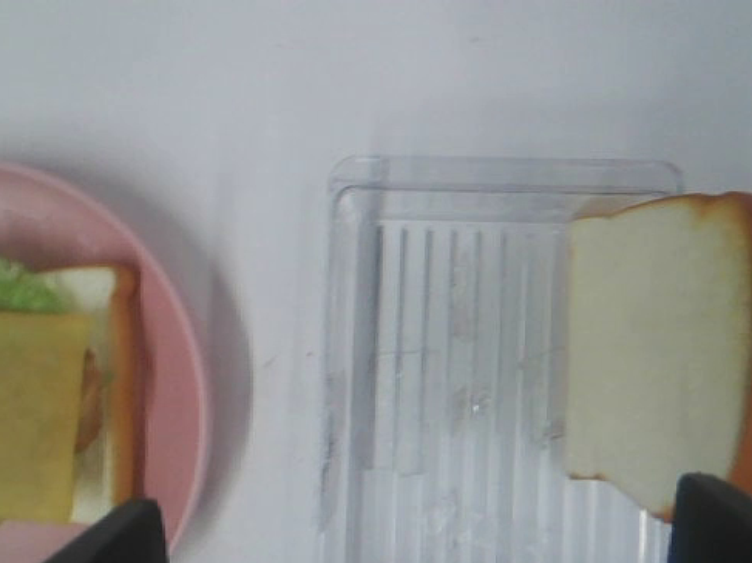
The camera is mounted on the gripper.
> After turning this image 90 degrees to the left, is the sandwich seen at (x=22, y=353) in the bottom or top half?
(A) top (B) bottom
(B)
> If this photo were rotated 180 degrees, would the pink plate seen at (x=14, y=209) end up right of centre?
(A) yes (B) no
(A)
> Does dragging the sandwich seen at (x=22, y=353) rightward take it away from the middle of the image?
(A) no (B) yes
(A)
